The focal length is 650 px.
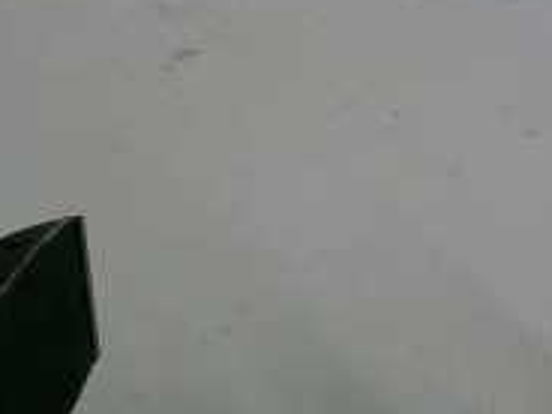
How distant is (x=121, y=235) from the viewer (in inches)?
7.40

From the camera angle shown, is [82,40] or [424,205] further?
[82,40]

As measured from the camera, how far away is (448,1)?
0.27 meters

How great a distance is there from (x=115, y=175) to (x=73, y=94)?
0.151 ft

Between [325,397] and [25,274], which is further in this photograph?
[325,397]

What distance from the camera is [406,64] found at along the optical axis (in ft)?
0.79

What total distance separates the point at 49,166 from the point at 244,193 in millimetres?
64

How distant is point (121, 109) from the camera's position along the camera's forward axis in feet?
0.74

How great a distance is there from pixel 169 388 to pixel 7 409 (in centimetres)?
8.5

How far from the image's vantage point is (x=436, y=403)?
150 millimetres

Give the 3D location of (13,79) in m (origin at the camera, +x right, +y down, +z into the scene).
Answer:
(-0.095, -0.046, 0.240)

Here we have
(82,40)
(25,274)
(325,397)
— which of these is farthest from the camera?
(82,40)

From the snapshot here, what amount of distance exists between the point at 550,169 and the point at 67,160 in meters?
0.15

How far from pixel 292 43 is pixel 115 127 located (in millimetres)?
76

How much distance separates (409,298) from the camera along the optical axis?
17.0cm

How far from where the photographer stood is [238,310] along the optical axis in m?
0.17

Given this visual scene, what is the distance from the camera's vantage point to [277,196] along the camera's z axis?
0.645 ft

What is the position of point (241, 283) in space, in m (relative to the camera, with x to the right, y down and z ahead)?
(-0.009, 0.021, 0.175)

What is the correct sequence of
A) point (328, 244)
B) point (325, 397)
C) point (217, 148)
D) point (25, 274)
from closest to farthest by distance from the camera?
point (25, 274), point (325, 397), point (328, 244), point (217, 148)

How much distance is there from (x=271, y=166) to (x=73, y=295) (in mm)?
119

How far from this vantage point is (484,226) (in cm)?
18.6

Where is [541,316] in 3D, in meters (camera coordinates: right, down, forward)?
(0.068, 0.028, 0.165)

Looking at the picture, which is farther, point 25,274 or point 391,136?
point 391,136
